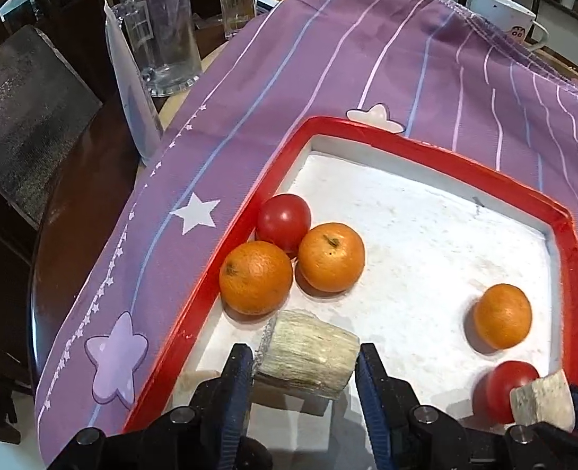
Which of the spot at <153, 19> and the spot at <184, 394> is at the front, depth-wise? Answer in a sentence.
Between the spot at <153, 19> and the spot at <184, 394>, the lens is nearest to the spot at <184, 394>.

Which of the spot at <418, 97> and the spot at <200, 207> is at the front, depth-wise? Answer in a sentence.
Between the spot at <418, 97> and the spot at <200, 207>, the lens is nearest to the spot at <200, 207>.

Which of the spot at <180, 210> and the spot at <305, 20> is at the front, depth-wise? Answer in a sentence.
Between the spot at <180, 210> and the spot at <305, 20>, the lens is nearest to the spot at <180, 210>.

